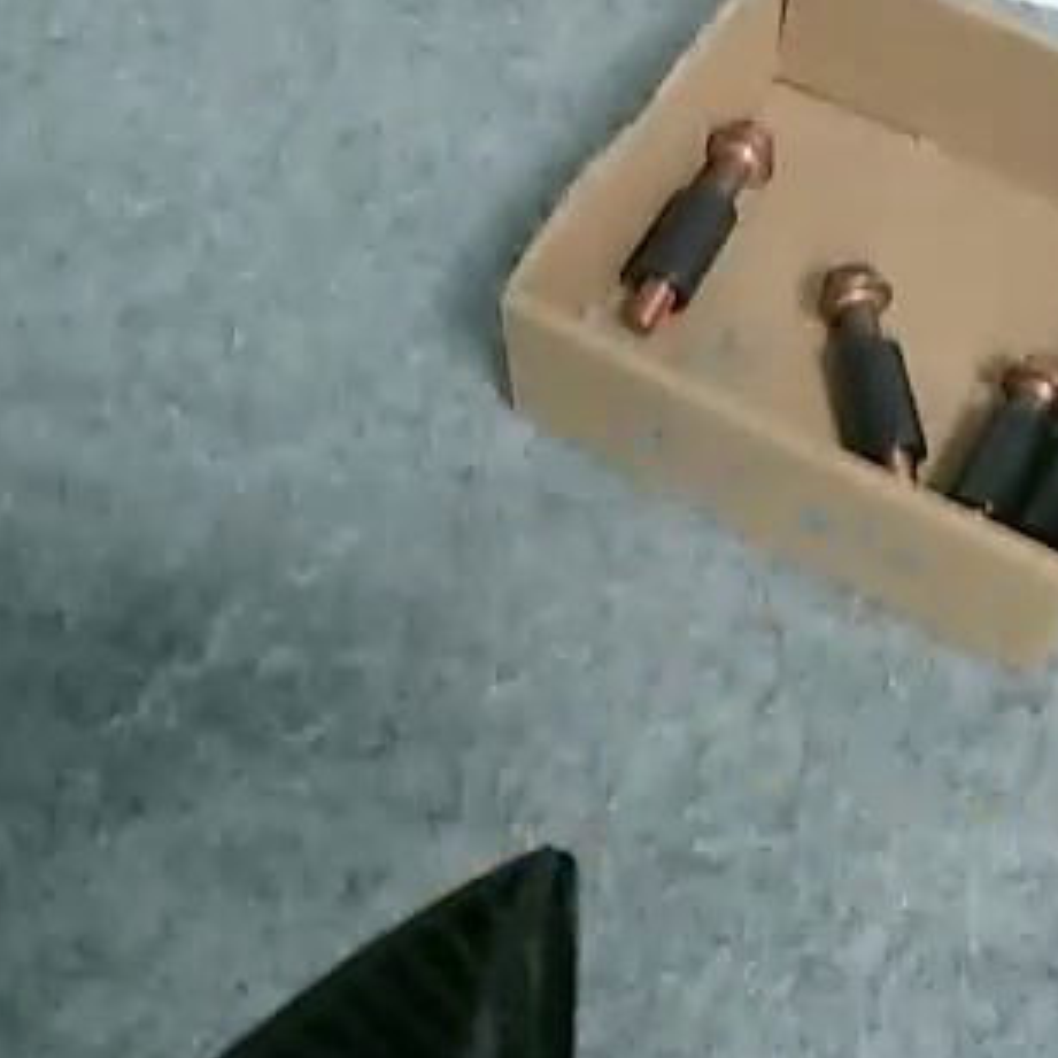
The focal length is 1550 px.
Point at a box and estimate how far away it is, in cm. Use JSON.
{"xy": [766, 484], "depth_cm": 37.2}
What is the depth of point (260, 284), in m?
0.425
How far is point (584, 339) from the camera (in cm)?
36.5
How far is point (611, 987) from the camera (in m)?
0.345
